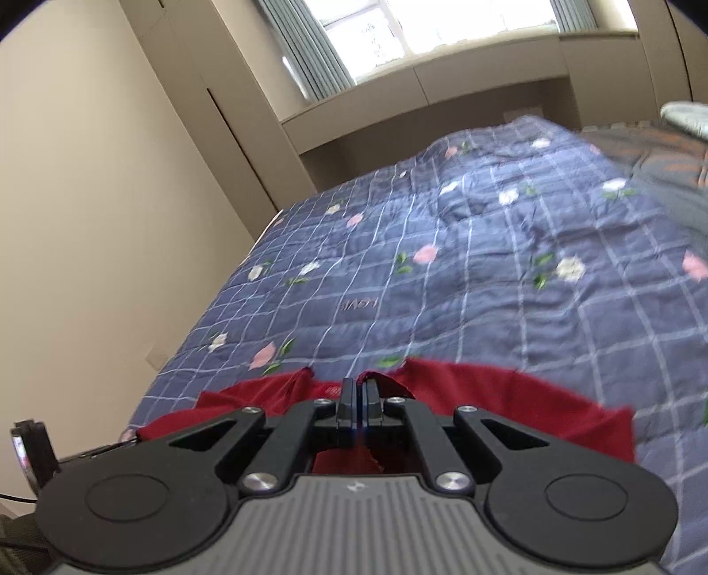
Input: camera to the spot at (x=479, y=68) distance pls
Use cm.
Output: Roughly 102.5 cm.
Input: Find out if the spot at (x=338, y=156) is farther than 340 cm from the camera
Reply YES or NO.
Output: NO
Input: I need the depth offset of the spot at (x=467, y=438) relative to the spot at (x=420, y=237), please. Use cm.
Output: I'd say -48.6 cm.
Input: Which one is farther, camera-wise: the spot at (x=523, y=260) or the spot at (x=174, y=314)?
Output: It would be the spot at (x=174, y=314).
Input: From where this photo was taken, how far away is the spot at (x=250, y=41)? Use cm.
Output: It's roughly 121.7 cm from the lens.
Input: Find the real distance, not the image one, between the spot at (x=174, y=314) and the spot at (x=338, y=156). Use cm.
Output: Roughly 127.1 cm.
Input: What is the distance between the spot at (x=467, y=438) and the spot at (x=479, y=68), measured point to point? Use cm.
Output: Close to 147.0 cm.
